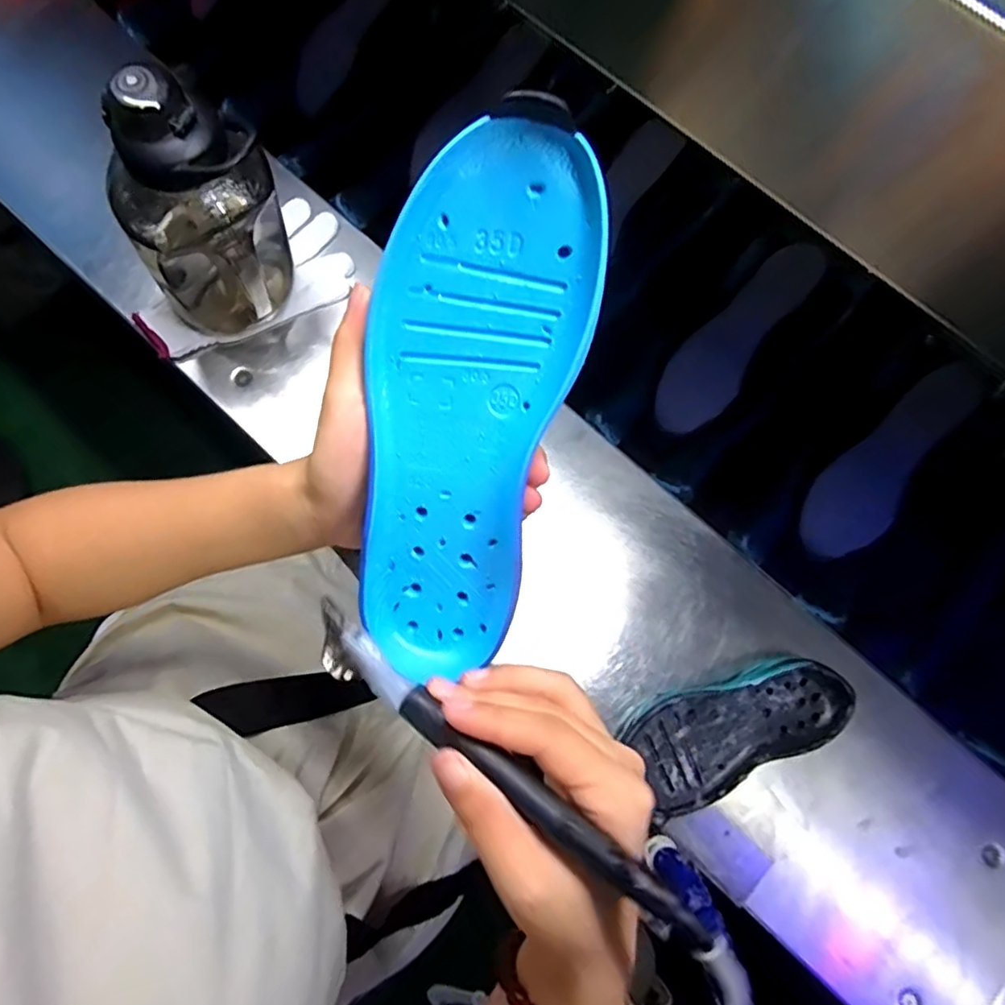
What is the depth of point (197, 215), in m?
0.450
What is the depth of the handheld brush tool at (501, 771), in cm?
22.6
